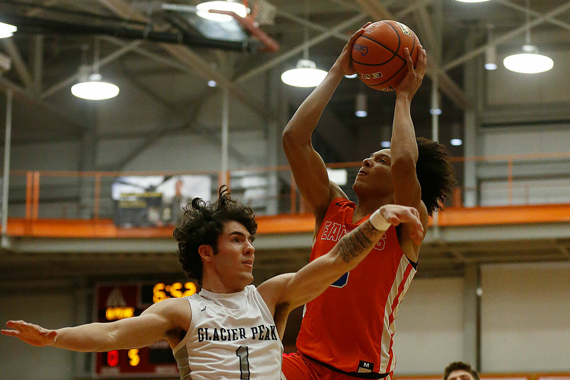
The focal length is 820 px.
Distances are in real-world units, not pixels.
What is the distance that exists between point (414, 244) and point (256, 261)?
14.1 m

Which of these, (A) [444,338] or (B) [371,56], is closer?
(B) [371,56]

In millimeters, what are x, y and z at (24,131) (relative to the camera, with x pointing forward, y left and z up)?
(21594, 6825, 1519)

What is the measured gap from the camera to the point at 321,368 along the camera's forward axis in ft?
14.0

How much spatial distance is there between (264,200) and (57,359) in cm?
637

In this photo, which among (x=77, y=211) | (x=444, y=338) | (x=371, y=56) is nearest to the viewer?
(x=371, y=56)

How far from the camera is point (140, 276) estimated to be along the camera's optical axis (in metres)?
19.5

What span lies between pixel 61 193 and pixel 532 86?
11.9 meters

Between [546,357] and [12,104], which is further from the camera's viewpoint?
[12,104]

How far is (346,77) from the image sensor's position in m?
19.7

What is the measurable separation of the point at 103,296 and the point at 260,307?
1512 centimetres

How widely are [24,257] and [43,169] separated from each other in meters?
4.26

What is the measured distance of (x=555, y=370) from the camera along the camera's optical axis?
16641 millimetres

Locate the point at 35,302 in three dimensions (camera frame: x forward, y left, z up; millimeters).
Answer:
(20438, 6178, -2793)

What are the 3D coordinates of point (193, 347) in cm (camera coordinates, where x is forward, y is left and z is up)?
(373, 41, -71)

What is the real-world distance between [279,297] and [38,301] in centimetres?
1770

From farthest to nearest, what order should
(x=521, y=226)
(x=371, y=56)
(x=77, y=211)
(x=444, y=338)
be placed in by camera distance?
(x=77, y=211)
(x=444, y=338)
(x=521, y=226)
(x=371, y=56)

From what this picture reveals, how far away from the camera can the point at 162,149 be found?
68.9 feet

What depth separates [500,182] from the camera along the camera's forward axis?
18.8m

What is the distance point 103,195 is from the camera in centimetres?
2092

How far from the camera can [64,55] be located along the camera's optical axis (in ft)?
69.8

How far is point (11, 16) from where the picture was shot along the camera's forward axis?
13445 mm
